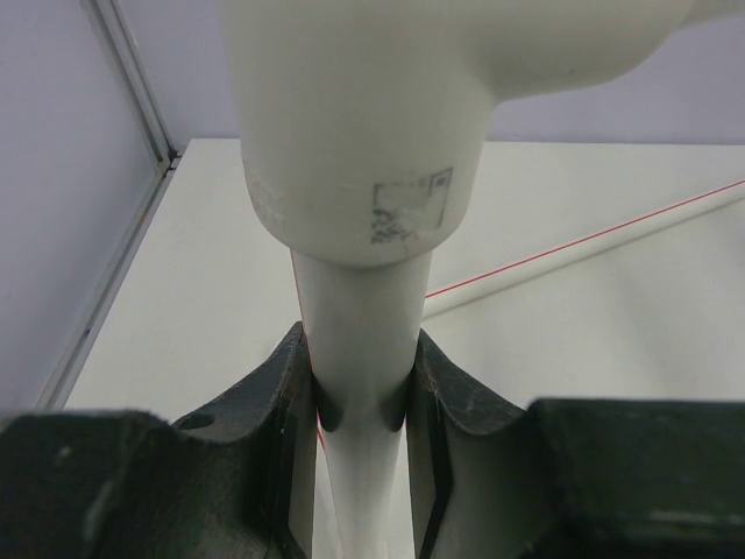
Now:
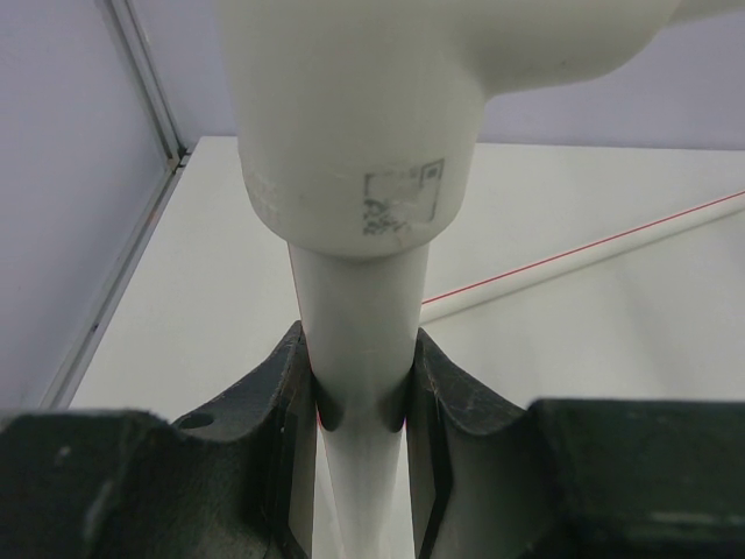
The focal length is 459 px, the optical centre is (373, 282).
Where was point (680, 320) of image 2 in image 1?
[678, 312]
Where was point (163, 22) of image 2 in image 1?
[151, 24]
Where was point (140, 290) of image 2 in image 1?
[132, 294]
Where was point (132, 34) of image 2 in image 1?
[119, 36]
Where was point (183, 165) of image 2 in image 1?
[173, 168]
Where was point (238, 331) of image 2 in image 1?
[232, 333]
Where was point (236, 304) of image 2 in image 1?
[231, 306]
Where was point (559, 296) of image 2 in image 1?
[556, 290]
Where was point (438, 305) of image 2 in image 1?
[435, 302]
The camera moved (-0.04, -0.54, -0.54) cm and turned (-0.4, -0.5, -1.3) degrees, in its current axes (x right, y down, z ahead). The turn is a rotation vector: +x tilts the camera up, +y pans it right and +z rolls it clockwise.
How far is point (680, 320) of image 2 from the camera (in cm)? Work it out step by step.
In image 1: (678, 312)
Lens distortion: small
Corrected for the turn = (678, 312) rotated by (0.4, 0.5, 1.3) degrees = (683, 316)
Disparity in y = 316 - 320 = -4 px, too small to triangulate
Depth ~ 46.7 cm
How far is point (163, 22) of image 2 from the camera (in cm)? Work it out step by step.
In image 1: (151, 24)
Lens distortion: small
Corrected for the turn = (151, 24) rotated by (0.4, 0.5, 1.3) degrees = (161, 16)
Disparity in y = 16 - 22 = -6 px, too small to triangulate
Depth ~ 56.4 cm
